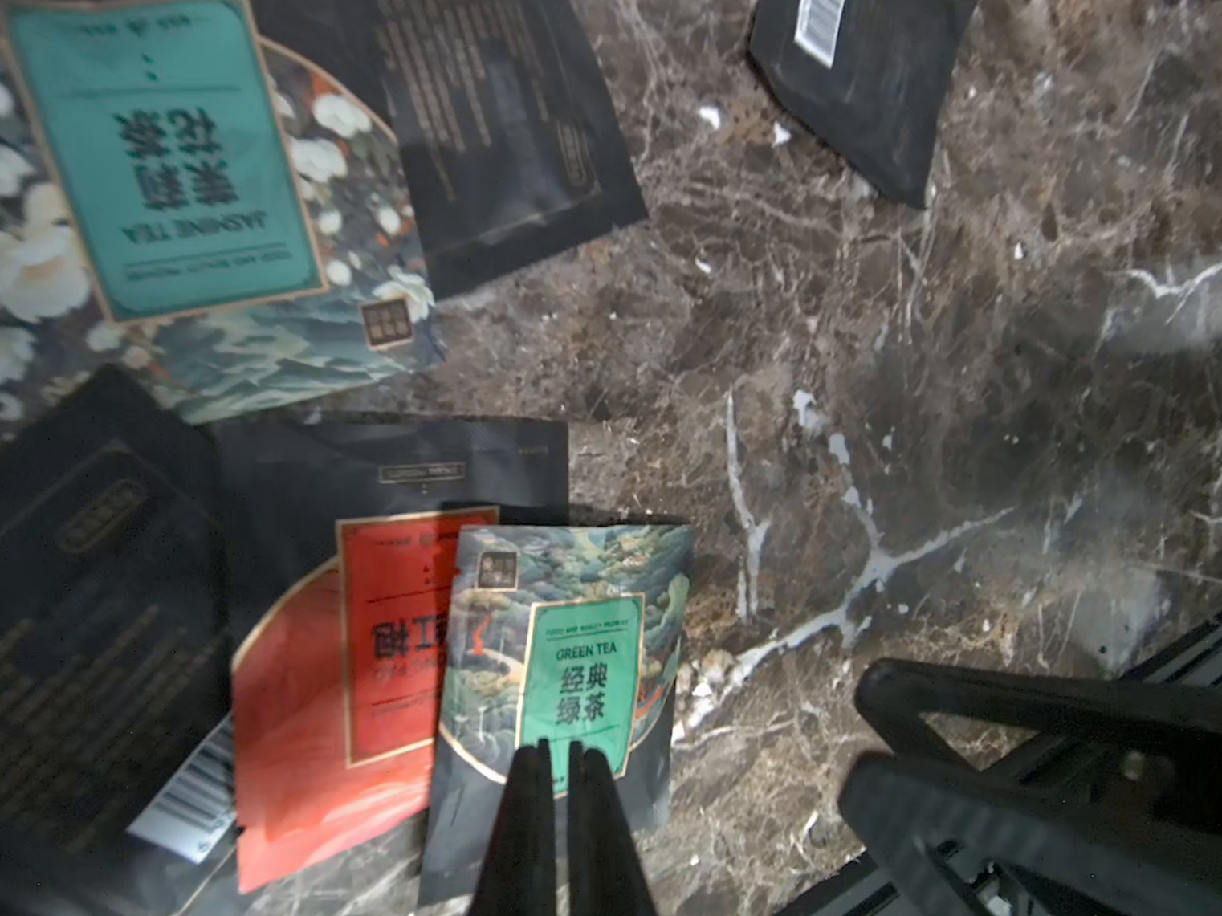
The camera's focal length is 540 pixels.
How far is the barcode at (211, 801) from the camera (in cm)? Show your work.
Physical size ≈ 1.5 cm
Opposite edges: (176, 771), (235, 821)
Size in the image = √((235 - 176)² + (821 - 771)²) = 77 px
Depth = focal length · physical size / size in the image = 540 · 1.5 / 77 = 10.5 cm
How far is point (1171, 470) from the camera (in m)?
0.34
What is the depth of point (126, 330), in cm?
9.9
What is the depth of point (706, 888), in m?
0.18
